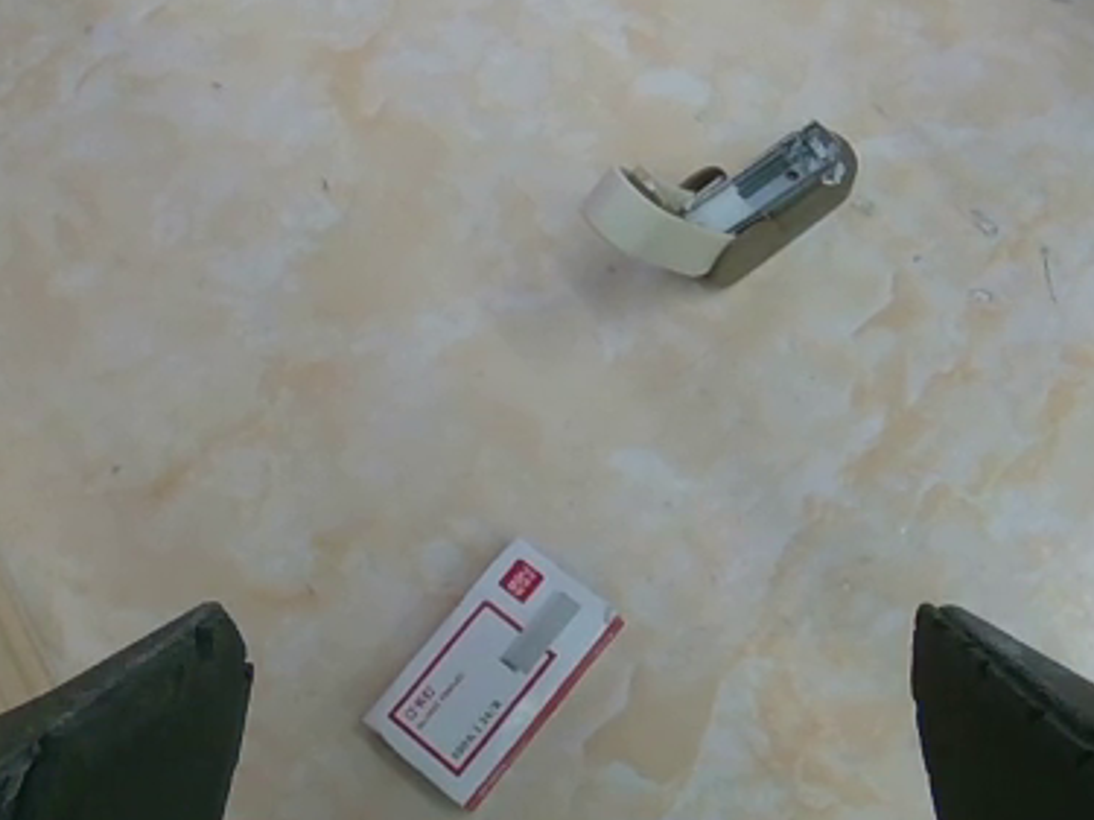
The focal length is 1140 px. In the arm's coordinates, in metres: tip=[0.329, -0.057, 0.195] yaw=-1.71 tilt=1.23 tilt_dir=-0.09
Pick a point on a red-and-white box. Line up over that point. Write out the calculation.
Red-and-white box: pixel (520, 637)
Spot straight below the gripper: (670, 783)
Offset right in the image ≈ -0.041 m
Offset up in the image ≈ 0.039 m
Image right, in the arm's axes = (cos(yaw), sin(yaw)) = (cos(-1.71), sin(-1.71)) = (-0.139, -0.990)
Image up, in the arm's axes = (-sin(yaw), cos(yaw)) = (0.990, -0.139)
Move = offset right × image right + offset up × image up = -0.041 × (-0.139, -0.990) + 0.039 × (0.990, -0.139) = (0.044, 0.035) m
New position = tip + move = (0.329, -0.057) + (0.044, 0.035) = (0.373, -0.022) m
Length of the move = √(0.044² + 0.035²) = 0.056 m
Lined up to begin with (within 0.02 m)? 0.056 ≥ 0.02, so no
